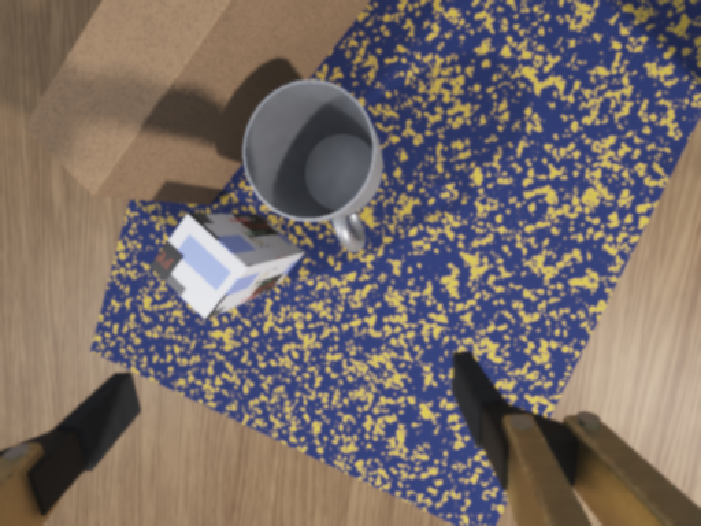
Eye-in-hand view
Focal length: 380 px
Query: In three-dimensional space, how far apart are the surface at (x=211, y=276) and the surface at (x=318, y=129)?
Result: 16 centimeters.
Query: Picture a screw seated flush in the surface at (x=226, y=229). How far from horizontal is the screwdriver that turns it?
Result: 0 deg.
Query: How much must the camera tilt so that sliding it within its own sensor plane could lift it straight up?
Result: 78 deg.
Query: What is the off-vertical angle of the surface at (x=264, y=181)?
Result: 1 deg.
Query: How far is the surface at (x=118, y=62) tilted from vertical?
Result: 90 deg.
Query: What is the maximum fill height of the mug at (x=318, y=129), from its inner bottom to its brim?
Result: 10 centimeters.
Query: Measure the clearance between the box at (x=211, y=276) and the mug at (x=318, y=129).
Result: 3 centimeters.
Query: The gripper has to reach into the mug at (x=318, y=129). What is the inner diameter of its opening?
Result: 8 centimeters.
